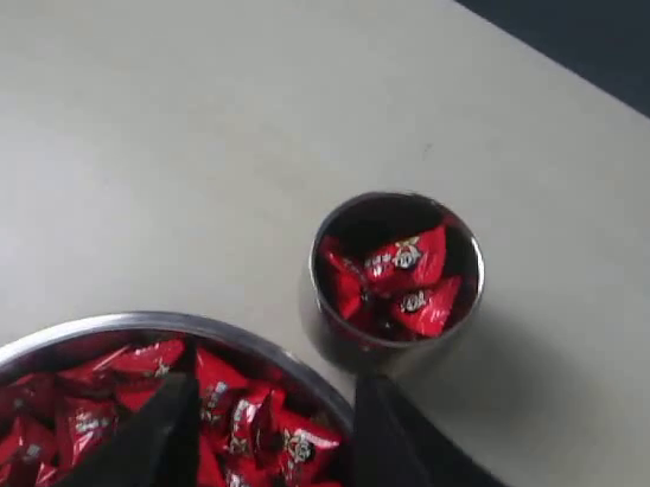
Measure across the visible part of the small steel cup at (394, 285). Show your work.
True span ≈ 6.5 cm
Opposite edges: (308, 259), (475, 310)
Span in the image = √((475 − 308)² + (310 − 259)²) = 175 px
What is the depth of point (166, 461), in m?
0.087
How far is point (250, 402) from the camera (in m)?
0.260
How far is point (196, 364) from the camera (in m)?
0.265
